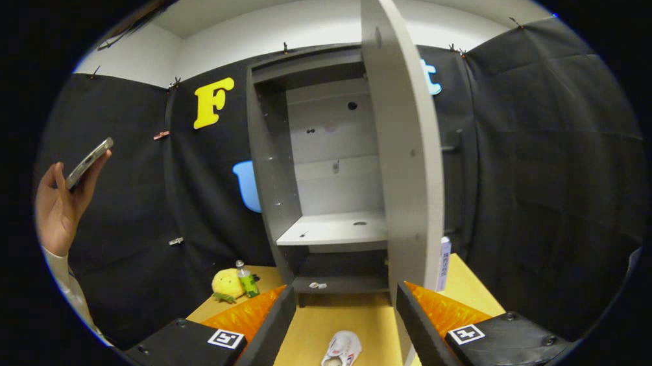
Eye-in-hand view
In this photo, of the wooden table seen at [308, 344] and the grey shoe cabinet seen at [308, 170], the one closer to the camera is the wooden table.
The distance between the camera and the surface at [396, 351] comes out to 354 mm.
Looking at the surface at [453, 68] and the small green bottle seen at [246, 279], the one further back is the surface at [453, 68].
When the surface at [375, 297] and the surface at [218, 100] are compared by camera distance, the farther is the surface at [218, 100].
